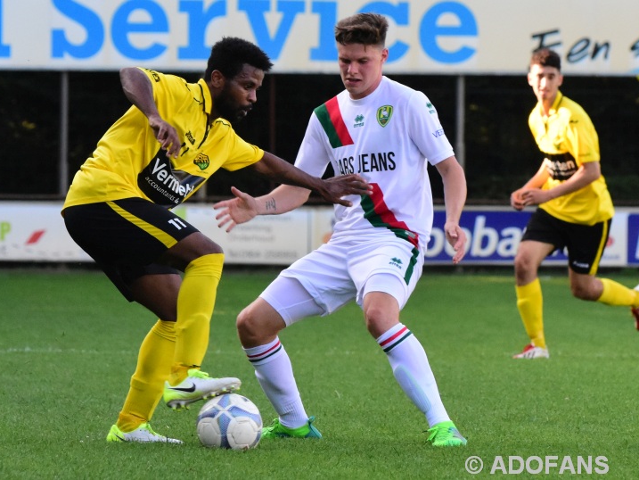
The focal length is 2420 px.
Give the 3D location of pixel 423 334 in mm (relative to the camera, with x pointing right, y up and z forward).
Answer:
(963, -868, 22308)

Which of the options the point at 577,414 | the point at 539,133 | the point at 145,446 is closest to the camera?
the point at 145,446

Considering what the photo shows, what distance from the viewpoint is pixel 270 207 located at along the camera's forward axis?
481 inches

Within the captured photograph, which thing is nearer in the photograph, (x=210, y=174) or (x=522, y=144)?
(x=210, y=174)

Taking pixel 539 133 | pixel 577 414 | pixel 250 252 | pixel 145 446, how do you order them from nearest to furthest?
pixel 145 446 → pixel 577 414 → pixel 539 133 → pixel 250 252

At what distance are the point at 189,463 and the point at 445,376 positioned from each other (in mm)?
6715

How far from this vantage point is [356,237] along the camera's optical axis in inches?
456

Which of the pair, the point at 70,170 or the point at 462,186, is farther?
the point at 70,170

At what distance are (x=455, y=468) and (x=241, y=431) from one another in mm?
1313

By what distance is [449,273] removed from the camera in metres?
37.3

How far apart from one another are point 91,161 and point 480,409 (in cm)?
349

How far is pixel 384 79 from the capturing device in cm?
1183

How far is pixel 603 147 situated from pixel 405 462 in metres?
29.2

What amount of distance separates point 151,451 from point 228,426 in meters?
0.39

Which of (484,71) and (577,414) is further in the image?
(484,71)

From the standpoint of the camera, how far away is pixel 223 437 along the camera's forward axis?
1064cm

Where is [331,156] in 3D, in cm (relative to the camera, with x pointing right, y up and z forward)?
(6, 42, 1219)

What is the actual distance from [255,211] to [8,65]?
24235 millimetres

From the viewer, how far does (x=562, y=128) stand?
19.2 meters

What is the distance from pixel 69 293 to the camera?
2916 centimetres

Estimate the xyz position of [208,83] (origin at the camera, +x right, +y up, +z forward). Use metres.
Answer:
(-0.51, 0.72, 11.10)

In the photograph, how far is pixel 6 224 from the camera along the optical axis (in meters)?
35.1

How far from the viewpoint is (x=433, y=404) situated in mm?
10826
